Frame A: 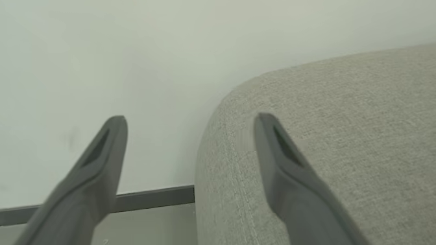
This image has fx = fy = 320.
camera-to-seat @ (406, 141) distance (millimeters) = 211
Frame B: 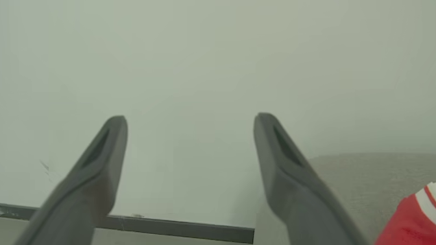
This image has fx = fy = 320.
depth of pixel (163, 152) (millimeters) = 601
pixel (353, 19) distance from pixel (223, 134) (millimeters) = 258
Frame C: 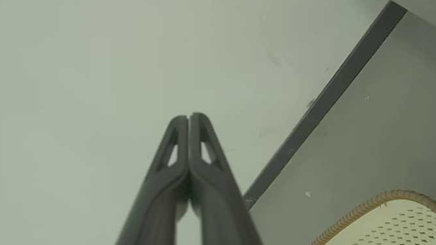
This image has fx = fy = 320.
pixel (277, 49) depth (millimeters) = 628
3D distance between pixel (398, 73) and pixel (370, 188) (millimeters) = 199
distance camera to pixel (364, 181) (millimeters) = 595
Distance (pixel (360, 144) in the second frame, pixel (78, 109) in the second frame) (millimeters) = 485
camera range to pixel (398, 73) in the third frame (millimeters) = 580
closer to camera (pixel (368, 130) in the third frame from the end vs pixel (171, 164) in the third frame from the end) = pixel (368, 130) in the third frame from the end
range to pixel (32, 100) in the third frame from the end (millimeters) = 426
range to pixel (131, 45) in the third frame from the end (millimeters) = 398
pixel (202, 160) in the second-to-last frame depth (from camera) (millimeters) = 602
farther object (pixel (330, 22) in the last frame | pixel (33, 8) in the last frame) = pixel (330, 22) in the last frame
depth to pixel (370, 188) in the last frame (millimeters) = 583
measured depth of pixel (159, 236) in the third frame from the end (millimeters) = 564
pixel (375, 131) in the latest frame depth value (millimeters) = 597
